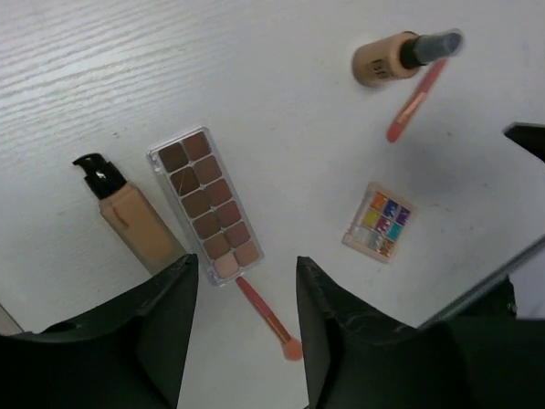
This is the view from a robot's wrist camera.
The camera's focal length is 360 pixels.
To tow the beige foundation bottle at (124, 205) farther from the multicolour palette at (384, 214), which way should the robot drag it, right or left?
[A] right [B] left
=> [B]
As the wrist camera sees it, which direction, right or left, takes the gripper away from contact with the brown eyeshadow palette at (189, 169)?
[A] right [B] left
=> [A]
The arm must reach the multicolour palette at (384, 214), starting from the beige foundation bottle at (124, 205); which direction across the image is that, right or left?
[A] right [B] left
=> [A]
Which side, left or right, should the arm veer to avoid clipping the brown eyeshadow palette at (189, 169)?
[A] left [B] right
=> [B]
